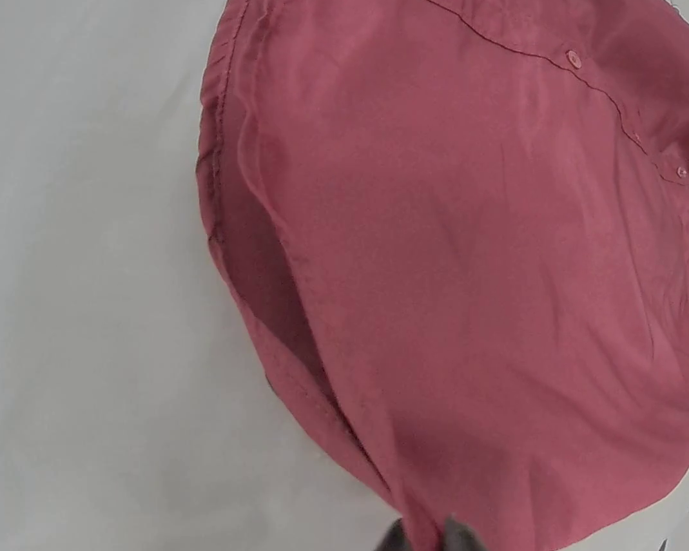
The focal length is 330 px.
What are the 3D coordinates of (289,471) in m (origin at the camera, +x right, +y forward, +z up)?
(-0.018, 0.084, -0.053)

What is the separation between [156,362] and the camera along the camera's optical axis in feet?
0.262

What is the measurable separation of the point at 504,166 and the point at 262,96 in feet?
0.302

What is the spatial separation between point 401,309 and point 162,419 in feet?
0.236

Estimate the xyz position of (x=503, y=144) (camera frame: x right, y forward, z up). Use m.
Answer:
(0.063, 0.128, 0.057)

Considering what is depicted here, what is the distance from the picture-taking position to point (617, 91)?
193mm

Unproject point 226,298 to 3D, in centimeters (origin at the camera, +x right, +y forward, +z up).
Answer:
(-3.1, 8.9, -0.5)

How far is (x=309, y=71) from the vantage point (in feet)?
0.342

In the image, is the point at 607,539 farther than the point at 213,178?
Yes

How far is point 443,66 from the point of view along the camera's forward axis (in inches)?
4.94

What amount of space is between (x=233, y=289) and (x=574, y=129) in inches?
6.73

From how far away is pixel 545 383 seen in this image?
0.354 ft

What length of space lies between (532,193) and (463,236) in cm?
4.8

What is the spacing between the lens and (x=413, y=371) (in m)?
0.095

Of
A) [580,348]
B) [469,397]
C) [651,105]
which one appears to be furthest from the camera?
[651,105]

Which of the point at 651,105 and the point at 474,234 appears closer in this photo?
the point at 474,234

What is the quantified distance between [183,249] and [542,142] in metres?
0.148

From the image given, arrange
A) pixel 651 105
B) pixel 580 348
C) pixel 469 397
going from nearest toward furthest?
pixel 469 397 → pixel 580 348 → pixel 651 105

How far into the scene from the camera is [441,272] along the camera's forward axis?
10.5 cm

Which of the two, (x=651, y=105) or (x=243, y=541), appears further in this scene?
(x=651, y=105)

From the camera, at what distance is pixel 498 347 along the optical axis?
0.344ft

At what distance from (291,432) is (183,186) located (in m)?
0.073

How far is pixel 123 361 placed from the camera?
3.03 inches
